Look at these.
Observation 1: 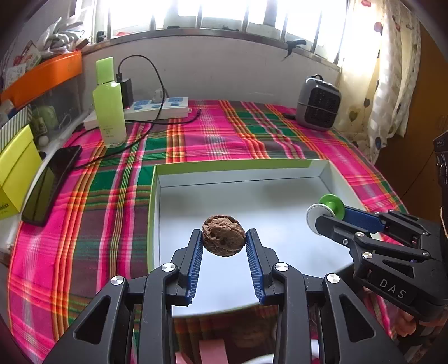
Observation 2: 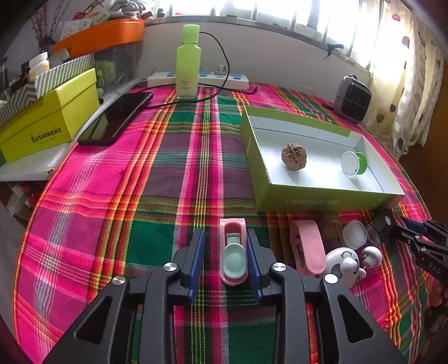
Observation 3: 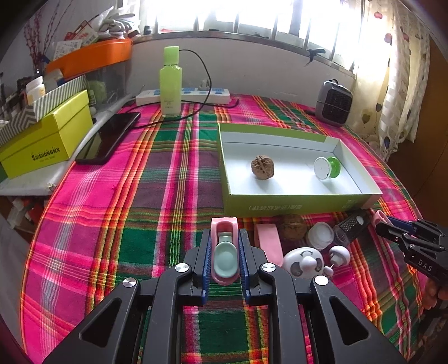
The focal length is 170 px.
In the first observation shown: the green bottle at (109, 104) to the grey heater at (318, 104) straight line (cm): 43.6
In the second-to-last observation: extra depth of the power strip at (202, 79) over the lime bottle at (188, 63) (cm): 10.4
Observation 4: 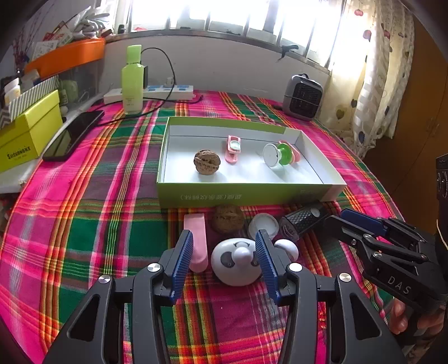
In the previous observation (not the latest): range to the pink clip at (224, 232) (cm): 11.1
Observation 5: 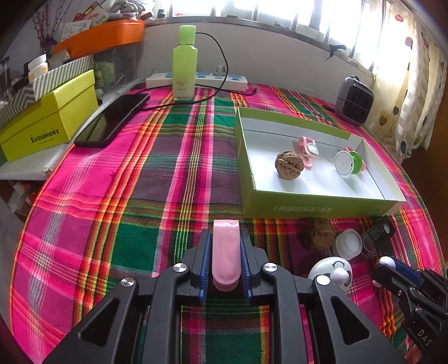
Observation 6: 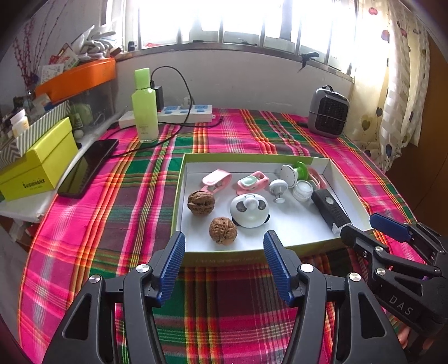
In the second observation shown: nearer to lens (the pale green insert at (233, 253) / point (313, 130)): pale green insert at (233, 253)
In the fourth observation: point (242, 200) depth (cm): 17.8
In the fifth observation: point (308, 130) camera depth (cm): 23.1
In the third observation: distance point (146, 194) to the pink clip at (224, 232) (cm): 12.0
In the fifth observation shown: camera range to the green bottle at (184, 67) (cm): 24.9
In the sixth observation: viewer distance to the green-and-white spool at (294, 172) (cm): 22.4
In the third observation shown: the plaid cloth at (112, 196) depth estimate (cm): 17.9
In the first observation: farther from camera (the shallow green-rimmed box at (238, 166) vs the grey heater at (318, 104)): grey heater
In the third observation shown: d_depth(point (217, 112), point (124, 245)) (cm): 22.3
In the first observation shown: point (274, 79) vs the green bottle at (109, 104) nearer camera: green bottle at (109, 104)
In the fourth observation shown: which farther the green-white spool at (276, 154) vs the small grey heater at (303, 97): small grey heater
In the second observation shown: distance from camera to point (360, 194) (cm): 13.3
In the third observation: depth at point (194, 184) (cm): 20.3
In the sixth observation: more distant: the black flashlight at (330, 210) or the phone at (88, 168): phone
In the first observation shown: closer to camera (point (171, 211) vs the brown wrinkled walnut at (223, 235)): brown wrinkled walnut at (223, 235)
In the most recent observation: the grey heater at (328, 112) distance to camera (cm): 36.6
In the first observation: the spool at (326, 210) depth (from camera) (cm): 14.4
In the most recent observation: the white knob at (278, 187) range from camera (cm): 22.1
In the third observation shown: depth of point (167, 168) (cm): 22.2
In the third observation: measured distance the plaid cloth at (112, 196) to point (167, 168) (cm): 8.3
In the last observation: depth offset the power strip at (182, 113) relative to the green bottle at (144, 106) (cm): 11.1
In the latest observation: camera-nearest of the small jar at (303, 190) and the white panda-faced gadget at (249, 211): white panda-faced gadget
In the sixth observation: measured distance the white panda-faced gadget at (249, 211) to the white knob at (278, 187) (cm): 6.0
